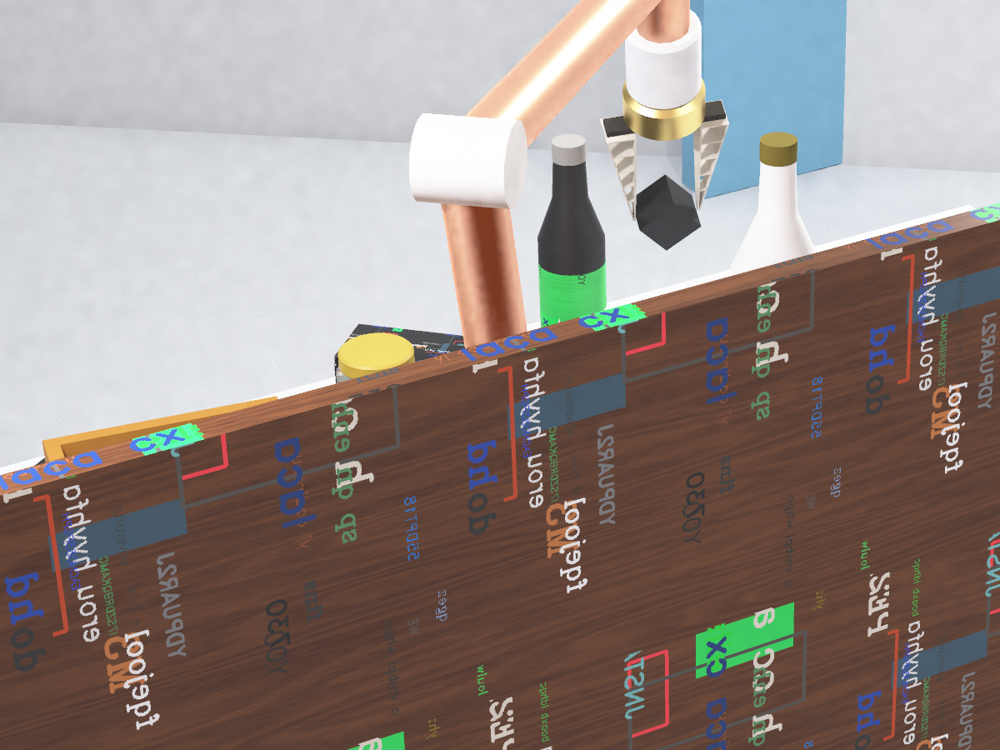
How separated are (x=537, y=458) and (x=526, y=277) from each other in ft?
9.118

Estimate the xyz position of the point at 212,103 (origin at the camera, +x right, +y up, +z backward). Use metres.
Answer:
(-0.525, 0.496, -4.831)

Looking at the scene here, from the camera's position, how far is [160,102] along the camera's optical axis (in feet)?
15.920

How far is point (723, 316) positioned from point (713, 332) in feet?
0.036

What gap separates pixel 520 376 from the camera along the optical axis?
149.4 centimetres

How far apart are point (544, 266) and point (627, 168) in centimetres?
12.6

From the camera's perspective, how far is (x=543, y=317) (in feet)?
7.767

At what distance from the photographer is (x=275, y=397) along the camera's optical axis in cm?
223.7

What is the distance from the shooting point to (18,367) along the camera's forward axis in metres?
4.095

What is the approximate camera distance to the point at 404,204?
4.559 metres

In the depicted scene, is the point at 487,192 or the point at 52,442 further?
the point at 52,442

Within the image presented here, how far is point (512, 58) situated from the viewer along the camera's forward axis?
4.665 m

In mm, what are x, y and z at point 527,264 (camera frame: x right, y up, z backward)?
(46, 181, -4338)

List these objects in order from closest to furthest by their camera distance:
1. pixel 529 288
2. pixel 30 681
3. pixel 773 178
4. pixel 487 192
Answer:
pixel 30 681 → pixel 487 192 → pixel 773 178 → pixel 529 288

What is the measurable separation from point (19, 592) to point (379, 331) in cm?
96.5

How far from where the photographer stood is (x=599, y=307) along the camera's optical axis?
235.6 centimetres

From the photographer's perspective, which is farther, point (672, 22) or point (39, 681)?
point (672, 22)
